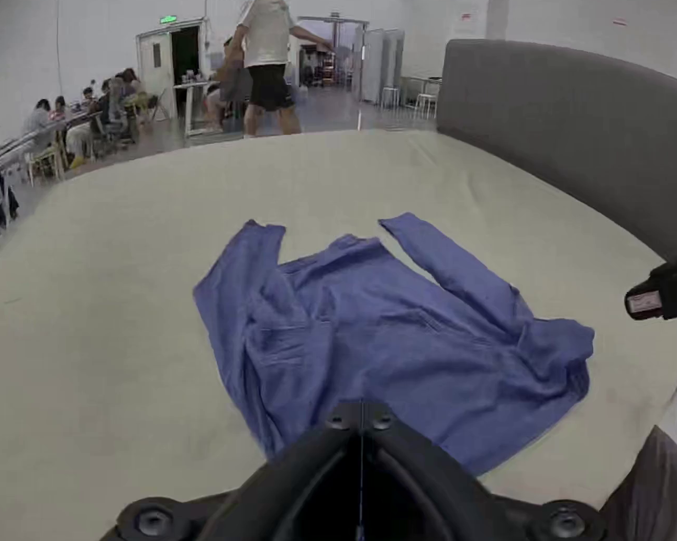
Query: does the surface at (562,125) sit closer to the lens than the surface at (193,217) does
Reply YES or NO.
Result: NO.
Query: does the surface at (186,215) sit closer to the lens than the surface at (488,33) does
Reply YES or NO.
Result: YES.
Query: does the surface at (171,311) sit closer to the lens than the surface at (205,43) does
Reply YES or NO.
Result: YES.
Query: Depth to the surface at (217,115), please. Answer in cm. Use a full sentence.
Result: The camera sees the surface at (217,115) at a depth of 350 centimeters.
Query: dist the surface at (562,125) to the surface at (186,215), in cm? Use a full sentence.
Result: The distance of the surface at (562,125) from the surface at (186,215) is about 116 centimeters.
